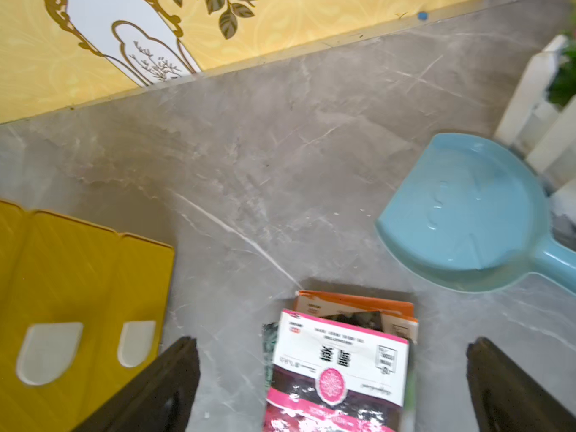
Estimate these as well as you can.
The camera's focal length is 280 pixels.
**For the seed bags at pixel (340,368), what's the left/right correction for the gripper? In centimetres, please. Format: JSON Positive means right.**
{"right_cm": 1.3}

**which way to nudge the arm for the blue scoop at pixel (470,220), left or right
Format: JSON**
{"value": "right"}

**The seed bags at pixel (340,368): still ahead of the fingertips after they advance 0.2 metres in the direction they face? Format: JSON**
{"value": false}

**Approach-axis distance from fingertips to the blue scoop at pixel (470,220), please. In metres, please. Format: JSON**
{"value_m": 0.175}

